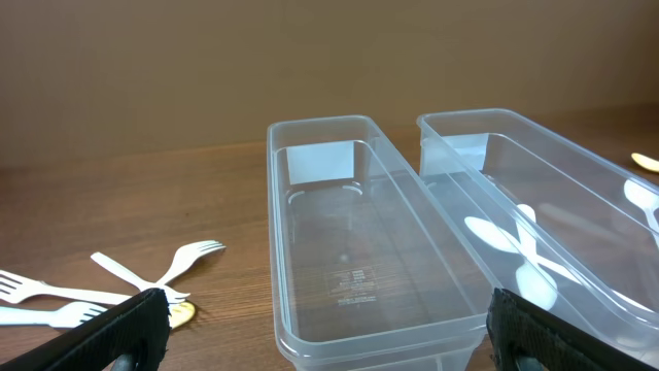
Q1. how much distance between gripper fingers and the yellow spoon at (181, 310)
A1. Approx. 247 millimetres

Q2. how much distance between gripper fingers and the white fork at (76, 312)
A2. Approx. 304 millimetres

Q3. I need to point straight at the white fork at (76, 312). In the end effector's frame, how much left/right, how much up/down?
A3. 221 millimetres to the left and 154 millimetres down

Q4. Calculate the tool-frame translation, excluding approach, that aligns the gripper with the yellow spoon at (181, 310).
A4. 130 millimetres to the left and 154 millimetres down

